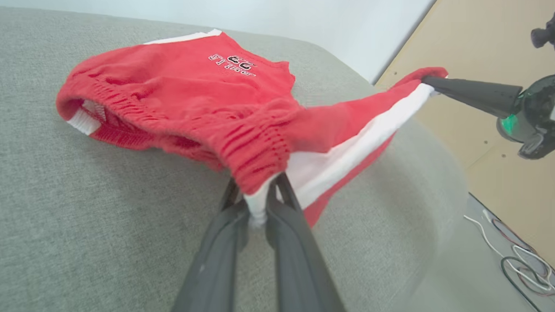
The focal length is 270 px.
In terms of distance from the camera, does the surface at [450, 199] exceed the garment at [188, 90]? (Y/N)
Y.

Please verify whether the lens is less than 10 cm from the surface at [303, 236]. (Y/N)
Y.

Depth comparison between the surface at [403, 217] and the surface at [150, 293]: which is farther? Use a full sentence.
As for the surface at [403, 217] and the surface at [150, 293], the farther away is the surface at [403, 217].

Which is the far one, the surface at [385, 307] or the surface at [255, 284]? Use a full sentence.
Of the surface at [385, 307] and the surface at [255, 284], the more distant from the viewpoint is the surface at [385, 307].

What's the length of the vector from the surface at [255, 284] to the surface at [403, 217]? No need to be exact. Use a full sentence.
A straight line from the surface at [255, 284] to the surface at [403, 217] would be 22 cm long.

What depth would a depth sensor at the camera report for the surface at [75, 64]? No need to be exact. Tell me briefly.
The scene depth at the surface at [75, 64] is 23 cm.

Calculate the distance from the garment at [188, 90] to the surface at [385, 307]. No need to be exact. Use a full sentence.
As the crow flies, the garment at [188, 90] to the surface at [385, 307] is 26 cm.

